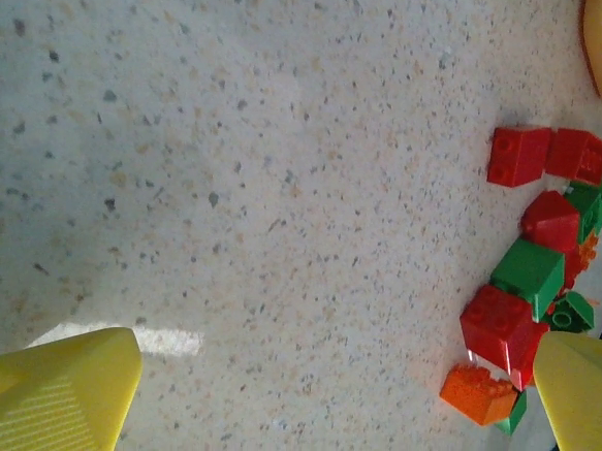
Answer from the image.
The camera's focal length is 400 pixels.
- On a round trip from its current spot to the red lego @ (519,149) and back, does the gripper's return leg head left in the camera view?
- Yes.
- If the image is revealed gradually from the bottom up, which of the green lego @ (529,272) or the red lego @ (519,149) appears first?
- The green lego.
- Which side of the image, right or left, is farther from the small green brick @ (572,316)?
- Left.
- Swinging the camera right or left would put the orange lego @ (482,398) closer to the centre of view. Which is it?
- Right.
